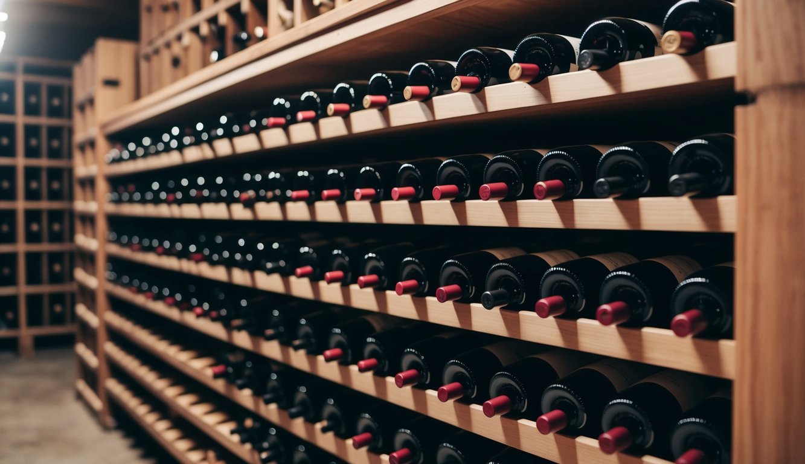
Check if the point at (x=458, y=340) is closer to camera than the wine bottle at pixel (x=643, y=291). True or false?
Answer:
False
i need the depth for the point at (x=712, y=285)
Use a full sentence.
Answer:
The distance between the lens and the point at (x=712, y=285) is 92.9cm.
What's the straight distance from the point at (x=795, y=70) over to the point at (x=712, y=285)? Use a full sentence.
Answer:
The distance separating the point at (x=795, y=70) and the point at (x=712, y=285) is roughly 22.7cm.
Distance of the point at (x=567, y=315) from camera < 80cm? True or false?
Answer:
False
